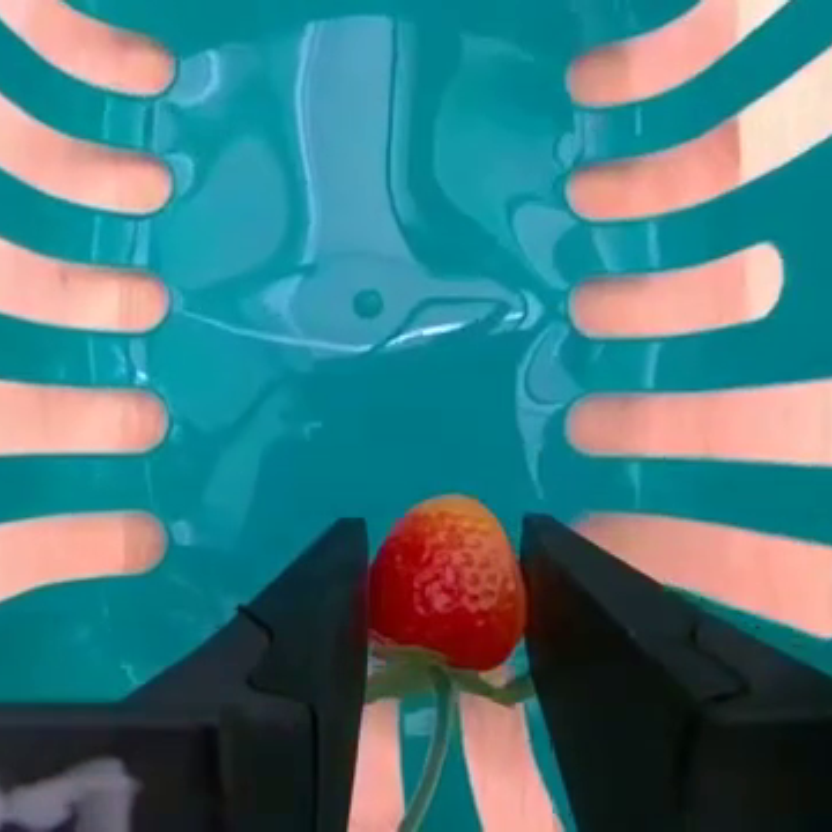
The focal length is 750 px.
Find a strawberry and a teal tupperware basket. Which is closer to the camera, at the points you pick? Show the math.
Strawberry: pixel (447, 592), depth ≈ 9.3 cm
Teal tupperware basket: pixel (370, 366), depth ≈ 16.7 cm
Compare the depths: 9.3 < 16.7
Answer: strawberry
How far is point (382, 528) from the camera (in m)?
0.166
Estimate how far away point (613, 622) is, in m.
0.072
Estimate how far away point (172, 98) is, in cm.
17.0
